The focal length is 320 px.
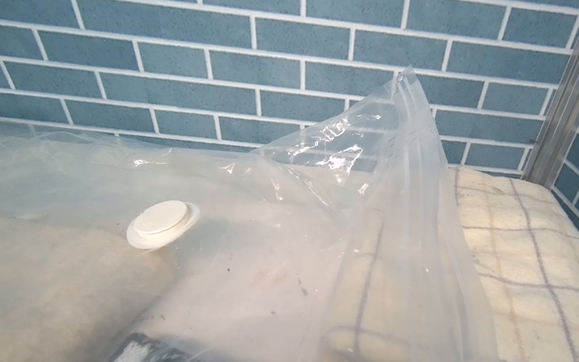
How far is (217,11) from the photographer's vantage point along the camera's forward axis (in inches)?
17.40

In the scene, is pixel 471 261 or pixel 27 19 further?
pixel 27 19

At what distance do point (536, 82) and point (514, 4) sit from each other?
102 millimetres

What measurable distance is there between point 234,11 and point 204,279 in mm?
311

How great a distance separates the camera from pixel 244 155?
0.51m

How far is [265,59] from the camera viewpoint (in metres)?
0.45

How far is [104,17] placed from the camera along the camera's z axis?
47.8cm

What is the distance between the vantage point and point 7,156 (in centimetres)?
47.6

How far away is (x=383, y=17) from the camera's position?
1.317 ft

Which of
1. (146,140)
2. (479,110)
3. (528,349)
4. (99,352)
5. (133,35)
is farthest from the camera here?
(146,140)

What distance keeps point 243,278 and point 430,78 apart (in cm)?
34.1

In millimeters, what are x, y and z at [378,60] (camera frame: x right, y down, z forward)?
(122, -148, 424)

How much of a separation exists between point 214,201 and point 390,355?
0.27m

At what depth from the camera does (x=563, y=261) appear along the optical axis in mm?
214

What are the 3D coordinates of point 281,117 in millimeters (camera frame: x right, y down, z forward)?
(-6, -84, 487)

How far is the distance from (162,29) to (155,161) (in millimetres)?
158

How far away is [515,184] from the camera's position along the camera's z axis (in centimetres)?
32.5

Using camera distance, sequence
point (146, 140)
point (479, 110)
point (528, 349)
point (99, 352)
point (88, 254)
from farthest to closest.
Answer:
1. point (146, 140)
2. point (479, 110)
3. point (88, 254)
4. point (99, 352)
5. point (528, 349)

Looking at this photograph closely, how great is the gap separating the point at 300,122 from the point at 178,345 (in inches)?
12.86

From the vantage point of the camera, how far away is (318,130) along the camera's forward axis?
46.7cm

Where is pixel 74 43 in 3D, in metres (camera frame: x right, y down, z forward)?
(-0.271, -0.163, 0.500)

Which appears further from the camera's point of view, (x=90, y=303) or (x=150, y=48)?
(x=150, y=48)
